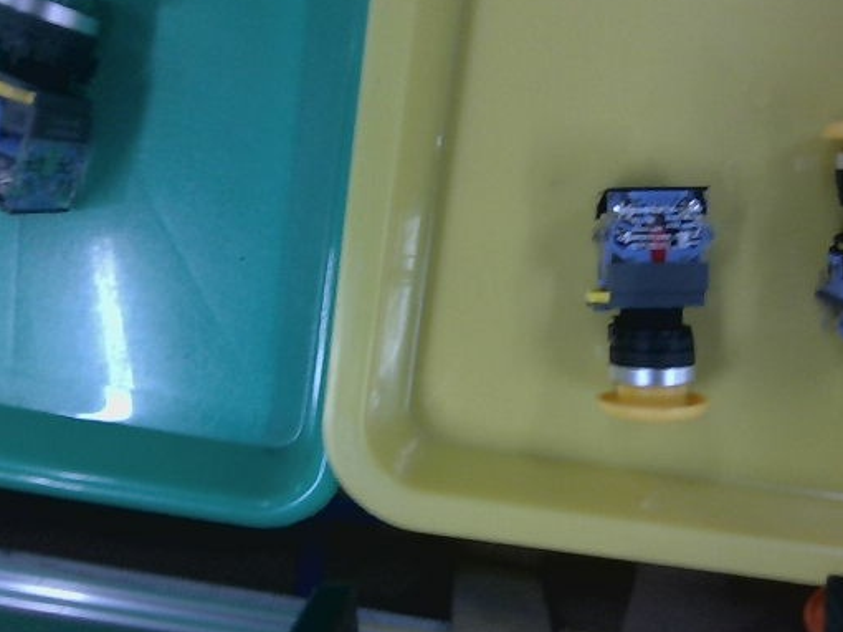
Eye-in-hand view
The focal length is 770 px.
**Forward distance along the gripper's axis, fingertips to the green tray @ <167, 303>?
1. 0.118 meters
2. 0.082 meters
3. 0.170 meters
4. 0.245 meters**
1. 0.118 meters

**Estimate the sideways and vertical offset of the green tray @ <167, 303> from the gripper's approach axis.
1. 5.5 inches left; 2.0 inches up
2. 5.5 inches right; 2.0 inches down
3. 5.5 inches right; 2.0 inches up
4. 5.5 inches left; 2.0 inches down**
1. 5.5 inches left; 2.0 inches up

